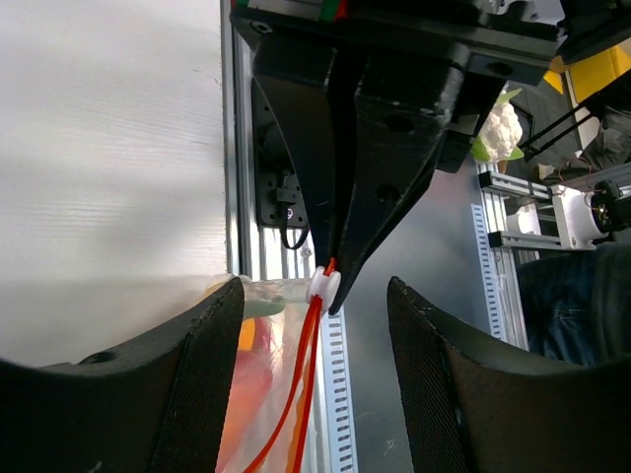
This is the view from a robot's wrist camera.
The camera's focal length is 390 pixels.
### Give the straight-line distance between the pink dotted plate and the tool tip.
There isn't a pink dotted plate in this view.

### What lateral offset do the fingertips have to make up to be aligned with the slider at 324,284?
4 mm to the right

